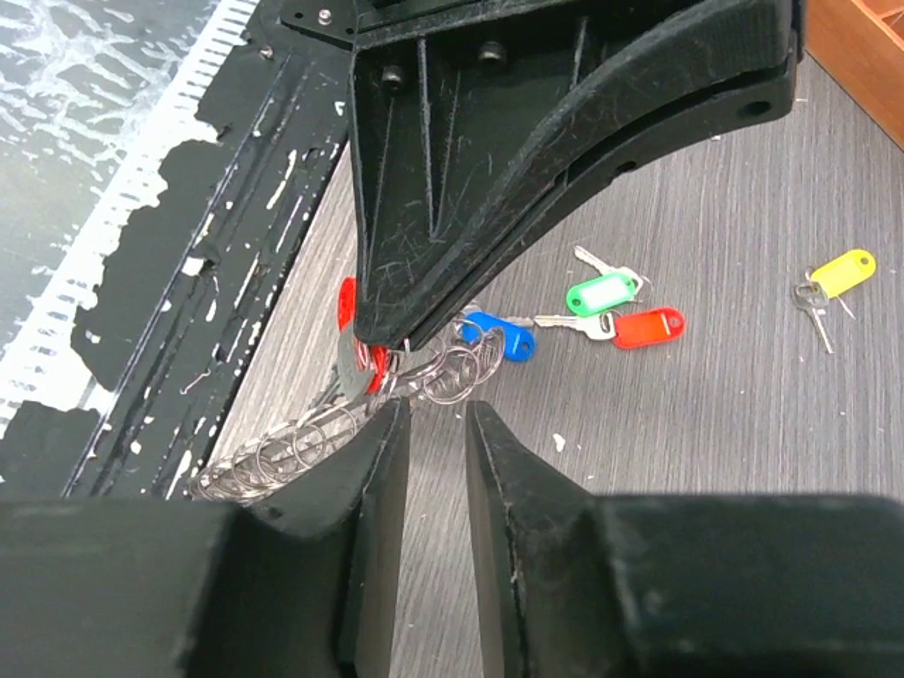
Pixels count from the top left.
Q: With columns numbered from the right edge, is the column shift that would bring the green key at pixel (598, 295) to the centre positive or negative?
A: positive
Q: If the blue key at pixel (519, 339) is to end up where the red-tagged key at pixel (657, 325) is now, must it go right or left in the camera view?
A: right
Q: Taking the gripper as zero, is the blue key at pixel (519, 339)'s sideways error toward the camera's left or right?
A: right
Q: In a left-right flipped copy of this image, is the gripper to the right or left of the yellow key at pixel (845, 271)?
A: right
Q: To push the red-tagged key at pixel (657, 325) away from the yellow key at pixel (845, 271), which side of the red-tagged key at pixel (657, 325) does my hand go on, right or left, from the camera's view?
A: right
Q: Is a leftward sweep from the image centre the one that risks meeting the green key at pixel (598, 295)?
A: no
